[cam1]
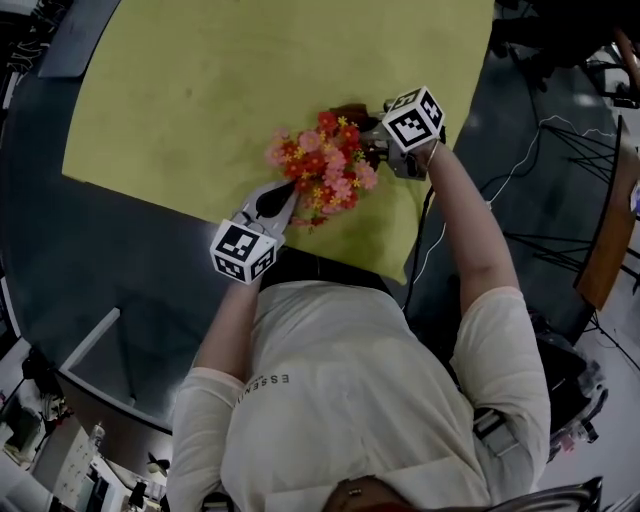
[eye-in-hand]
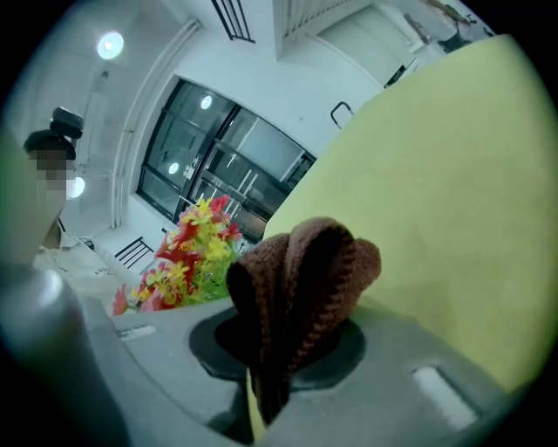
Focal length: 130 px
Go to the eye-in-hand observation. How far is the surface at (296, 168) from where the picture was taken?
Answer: 280 centimetres.
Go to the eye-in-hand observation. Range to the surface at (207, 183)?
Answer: 285 centimetres.
